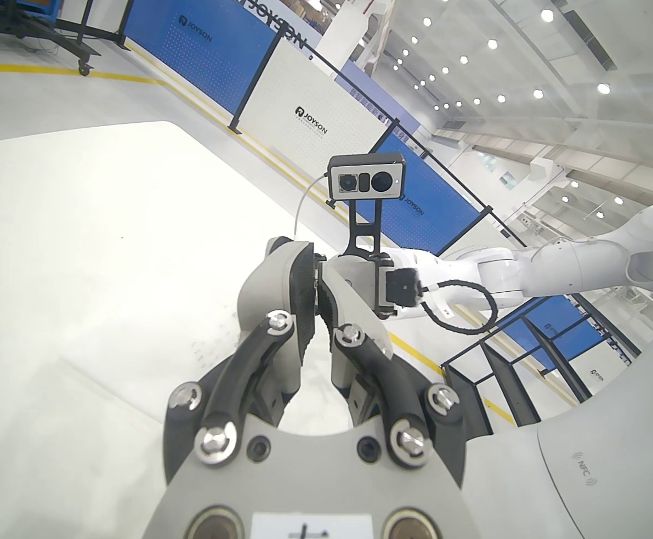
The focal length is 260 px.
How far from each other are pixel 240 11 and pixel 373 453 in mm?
3292

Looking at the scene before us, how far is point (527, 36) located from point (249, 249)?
5.435 m

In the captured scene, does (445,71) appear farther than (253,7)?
Yes

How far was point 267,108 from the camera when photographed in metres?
2.586

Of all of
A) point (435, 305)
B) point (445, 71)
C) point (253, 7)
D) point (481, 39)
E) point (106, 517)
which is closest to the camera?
point (106, 517)

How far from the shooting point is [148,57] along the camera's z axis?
244.7 centimetres

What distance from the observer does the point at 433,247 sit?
3.172 meters

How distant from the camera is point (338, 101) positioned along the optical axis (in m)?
2.488

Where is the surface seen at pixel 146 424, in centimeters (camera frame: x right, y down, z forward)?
(-15.9, 13.8, 21.8)

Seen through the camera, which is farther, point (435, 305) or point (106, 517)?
point (435, 305)

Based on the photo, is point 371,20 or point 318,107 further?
point 371,20

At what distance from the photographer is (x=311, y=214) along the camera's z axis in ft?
8.461

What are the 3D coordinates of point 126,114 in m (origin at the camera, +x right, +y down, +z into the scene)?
(-1.413, -1.093, 1.713)

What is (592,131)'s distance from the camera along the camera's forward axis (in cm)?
398.9

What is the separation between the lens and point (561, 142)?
4610mm

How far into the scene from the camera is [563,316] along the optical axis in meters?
3.040

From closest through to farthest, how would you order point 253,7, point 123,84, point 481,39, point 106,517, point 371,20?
point 106,517, point 123,84, point 253,7, point 481,39, point 371,20

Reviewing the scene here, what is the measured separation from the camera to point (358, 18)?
383.8cm

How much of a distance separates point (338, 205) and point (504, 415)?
2.681 m

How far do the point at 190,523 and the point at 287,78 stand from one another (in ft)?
10.045

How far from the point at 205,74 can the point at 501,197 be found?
5249mm

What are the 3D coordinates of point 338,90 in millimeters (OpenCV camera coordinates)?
(111, -1710, 2445)

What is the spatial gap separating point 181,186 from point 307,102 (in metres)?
2.535
